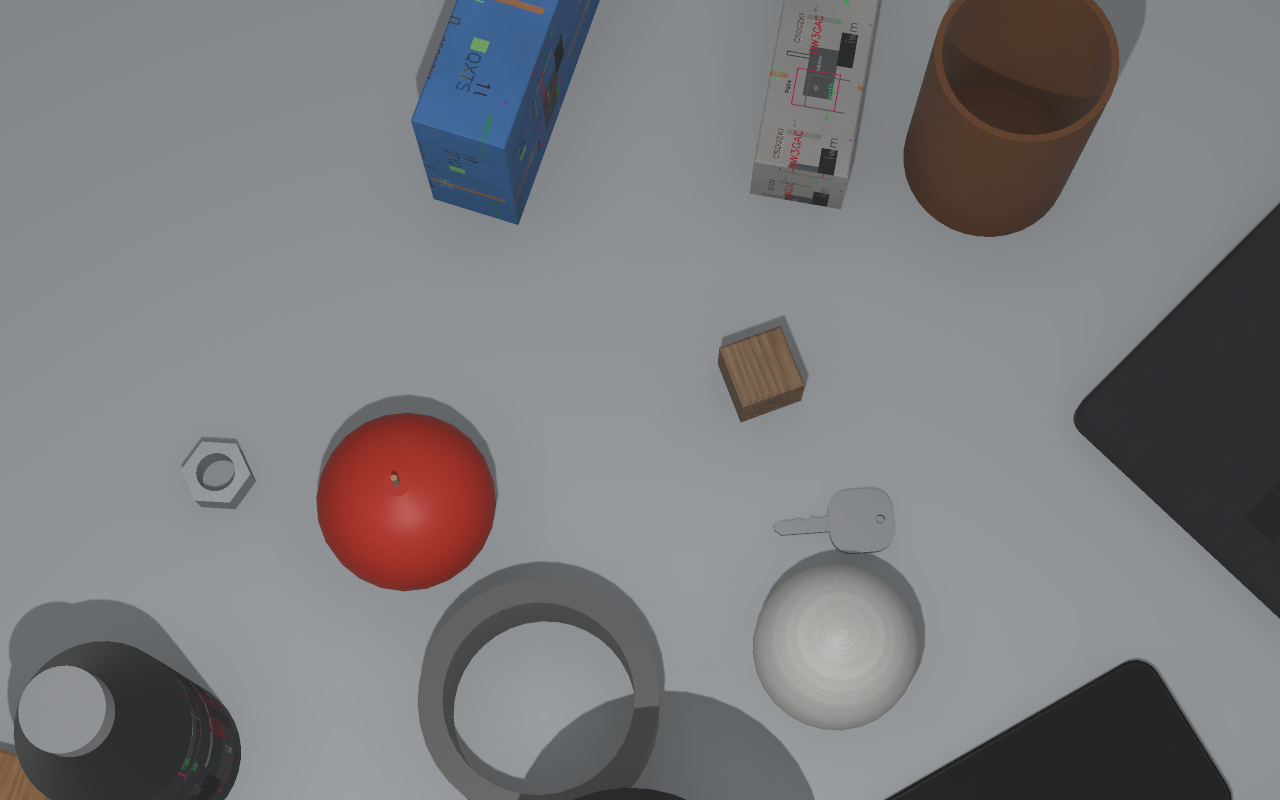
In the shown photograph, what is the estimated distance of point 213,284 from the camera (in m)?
0.944

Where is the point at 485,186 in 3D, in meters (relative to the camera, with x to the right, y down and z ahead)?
(-0.066, -0.091, 0.913)

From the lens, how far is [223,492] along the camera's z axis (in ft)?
2.972

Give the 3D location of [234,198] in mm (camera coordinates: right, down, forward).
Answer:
(-180, -90, 955)

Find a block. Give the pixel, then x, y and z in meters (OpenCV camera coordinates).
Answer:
(760, 373), at (0.051, -0.011, 0.903)

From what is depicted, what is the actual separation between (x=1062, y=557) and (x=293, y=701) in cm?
32.9

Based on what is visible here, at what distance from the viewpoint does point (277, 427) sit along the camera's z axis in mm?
927

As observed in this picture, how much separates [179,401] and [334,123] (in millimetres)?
143

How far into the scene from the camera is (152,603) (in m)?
0.908

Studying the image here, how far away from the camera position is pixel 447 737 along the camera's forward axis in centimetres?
84.4

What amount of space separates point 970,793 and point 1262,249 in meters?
0.269

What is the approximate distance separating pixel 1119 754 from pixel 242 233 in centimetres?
43.8

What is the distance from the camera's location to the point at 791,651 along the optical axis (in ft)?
2.756

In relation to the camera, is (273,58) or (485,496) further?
(273,58)

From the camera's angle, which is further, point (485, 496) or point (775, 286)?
point (775, 286)

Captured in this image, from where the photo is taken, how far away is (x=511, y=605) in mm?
858

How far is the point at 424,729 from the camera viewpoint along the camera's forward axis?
84.5cm

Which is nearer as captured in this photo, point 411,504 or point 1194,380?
point 411,504
